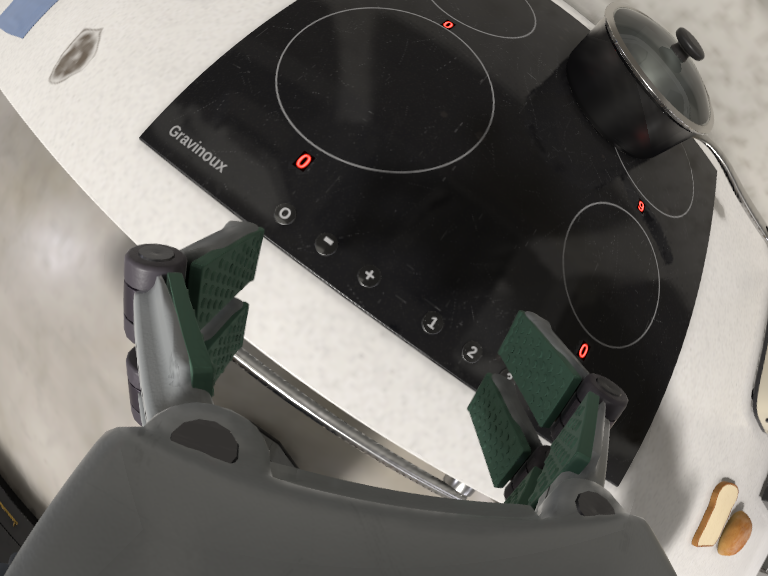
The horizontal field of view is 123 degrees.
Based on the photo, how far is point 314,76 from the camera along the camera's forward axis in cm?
28.0

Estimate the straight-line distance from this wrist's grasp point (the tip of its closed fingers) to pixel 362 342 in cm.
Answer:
14.1

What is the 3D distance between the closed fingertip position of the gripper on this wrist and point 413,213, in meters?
0.171

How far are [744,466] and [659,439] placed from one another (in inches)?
13.74

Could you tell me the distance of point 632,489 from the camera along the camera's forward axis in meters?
0.293

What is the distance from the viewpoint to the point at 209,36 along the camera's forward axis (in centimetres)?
27.5

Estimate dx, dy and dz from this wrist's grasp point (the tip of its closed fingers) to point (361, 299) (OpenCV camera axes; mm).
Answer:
(-14, -9, 136)

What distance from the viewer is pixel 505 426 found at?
0.371ft

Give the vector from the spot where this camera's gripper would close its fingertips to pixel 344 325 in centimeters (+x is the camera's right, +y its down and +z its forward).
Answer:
(-2.7, 1.0, 13.8)

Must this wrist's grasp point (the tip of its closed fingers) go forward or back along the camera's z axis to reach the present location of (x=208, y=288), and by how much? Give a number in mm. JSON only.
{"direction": "back", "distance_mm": 46}

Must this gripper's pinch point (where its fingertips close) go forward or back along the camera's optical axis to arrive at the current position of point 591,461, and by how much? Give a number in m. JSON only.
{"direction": "back", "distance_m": 0.071}

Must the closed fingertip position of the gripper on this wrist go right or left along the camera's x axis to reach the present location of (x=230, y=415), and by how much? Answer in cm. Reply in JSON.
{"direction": "left", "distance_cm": 1.7}

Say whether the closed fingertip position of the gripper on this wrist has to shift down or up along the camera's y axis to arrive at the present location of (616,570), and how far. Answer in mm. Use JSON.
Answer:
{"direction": "down", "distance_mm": 18}

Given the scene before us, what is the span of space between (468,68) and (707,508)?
2.312ft

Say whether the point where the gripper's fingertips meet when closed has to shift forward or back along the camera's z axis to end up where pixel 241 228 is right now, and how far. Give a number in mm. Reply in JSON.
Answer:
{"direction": "back", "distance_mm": 20}

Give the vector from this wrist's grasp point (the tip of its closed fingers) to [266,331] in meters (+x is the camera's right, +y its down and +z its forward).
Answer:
(-0.085, 0.015, 0.128)

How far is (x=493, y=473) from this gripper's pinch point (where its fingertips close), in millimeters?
65

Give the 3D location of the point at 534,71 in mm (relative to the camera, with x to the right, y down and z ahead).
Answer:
(168, -242, 323)

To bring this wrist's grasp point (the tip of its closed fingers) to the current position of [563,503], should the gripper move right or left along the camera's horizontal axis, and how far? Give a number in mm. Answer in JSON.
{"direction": "right", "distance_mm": 29}

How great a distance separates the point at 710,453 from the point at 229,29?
816mm
